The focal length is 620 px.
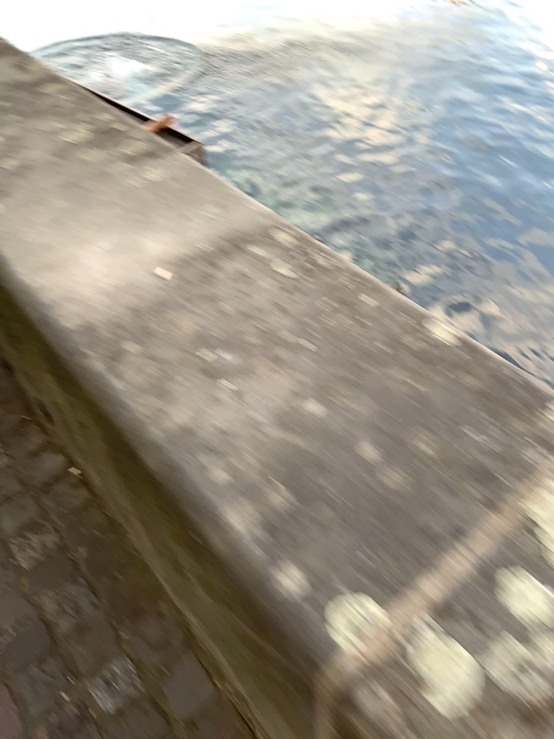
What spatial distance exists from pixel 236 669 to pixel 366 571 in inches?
21.8

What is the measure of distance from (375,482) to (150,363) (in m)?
0.34

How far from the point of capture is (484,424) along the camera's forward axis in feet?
2.37

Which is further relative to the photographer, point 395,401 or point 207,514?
point 395,401

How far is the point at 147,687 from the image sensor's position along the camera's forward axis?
3.89 feet

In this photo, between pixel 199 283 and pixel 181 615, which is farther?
pixel 181 615

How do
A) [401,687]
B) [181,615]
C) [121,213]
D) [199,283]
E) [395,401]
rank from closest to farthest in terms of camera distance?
[401,687] < [395,401] < [199,283] < [121,213] < [181,615]

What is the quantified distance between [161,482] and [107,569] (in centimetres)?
75

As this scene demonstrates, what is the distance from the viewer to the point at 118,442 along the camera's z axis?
88 centimetres

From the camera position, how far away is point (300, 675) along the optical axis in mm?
620

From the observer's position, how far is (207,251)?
1000 mm

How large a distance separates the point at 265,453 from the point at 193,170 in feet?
2.19

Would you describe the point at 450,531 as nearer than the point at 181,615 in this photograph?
Yes

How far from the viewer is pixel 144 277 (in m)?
0.96

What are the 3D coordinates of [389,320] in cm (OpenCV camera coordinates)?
(15, -6, 85)

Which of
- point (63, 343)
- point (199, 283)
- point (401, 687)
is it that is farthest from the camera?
point (199, 283)

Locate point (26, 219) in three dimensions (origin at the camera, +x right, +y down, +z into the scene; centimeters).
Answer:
(-45, -26, 111)

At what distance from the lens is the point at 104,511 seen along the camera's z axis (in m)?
1.47

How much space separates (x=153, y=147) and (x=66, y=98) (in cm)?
39

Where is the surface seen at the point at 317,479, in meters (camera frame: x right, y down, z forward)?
(0.04, 0.12, 0.68)

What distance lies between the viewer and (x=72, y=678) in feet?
3.97

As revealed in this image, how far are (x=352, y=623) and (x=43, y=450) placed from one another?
1258mm

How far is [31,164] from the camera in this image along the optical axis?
4.12 feet
